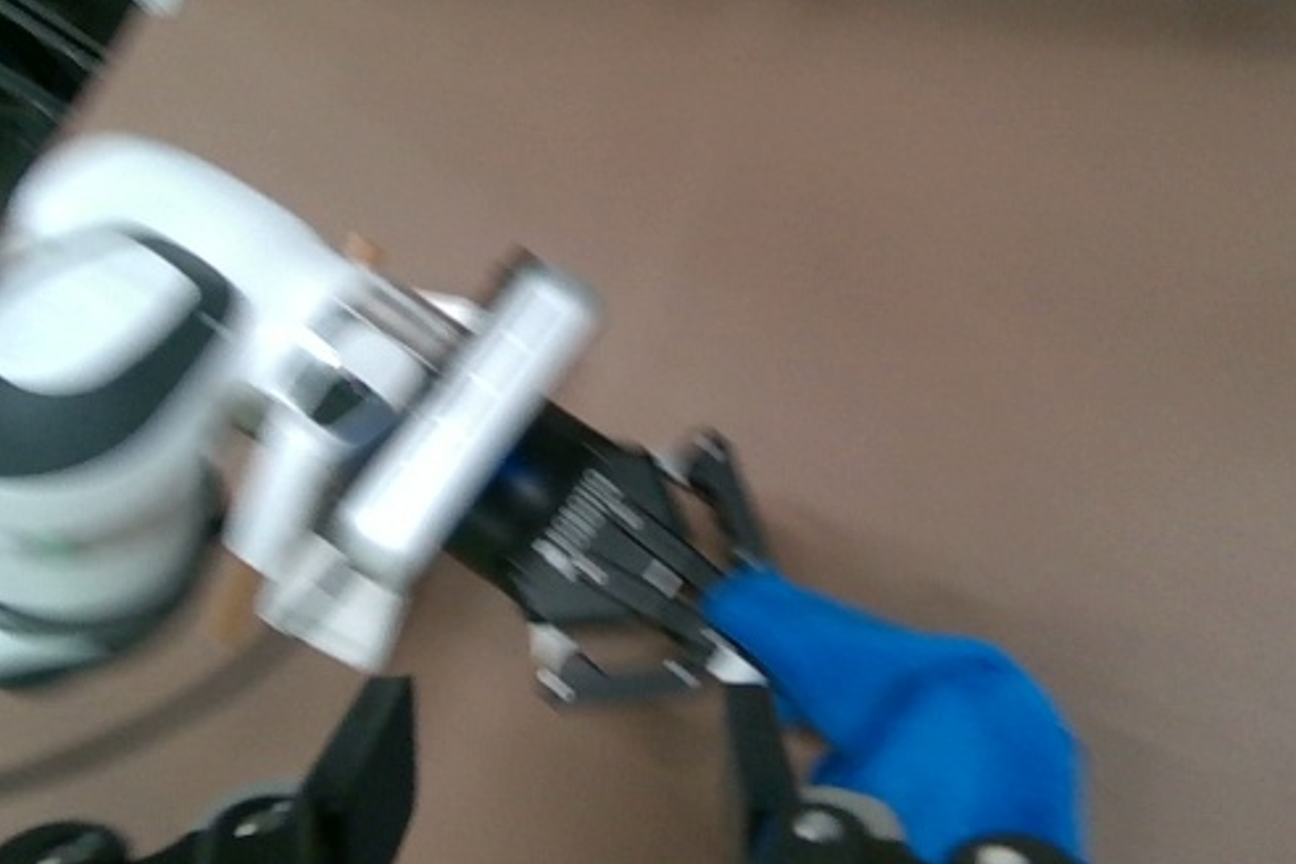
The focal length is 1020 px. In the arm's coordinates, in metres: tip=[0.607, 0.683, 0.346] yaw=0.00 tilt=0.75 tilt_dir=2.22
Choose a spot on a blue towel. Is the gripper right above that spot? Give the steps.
Blue towel: at (933, 728)
Going straight down, the gripper lands at: (881, 789)
Offset right in the picture ~ 0.015 m
Offset up in the picture ~ 0.016 m
Picture right, in the arm's axes = (cos(yaw), sin(yaw)) = (cos(0.00), sin(0.00)) = (1.000, 0.000)
Picture up, in the arm's axes = (-sin(yaw), cos(yaw)) = (0.000, 1.000)
Move = offset right * picture right + offset up * picture up = 0.015 * (1.000, 0.000) + 0.016 * (0.000, 1.000) = (0.015, 0.016) m
New position = tip + move = (0.607, 0.683) + (0.015, 0.016) = (0.622, 0.699) m
Length of the move = sqrt(0.015**2 + 0.016**2) = 0.022 m
Lined up (within 0.02 m)? 0.022 >= 0.02, so no
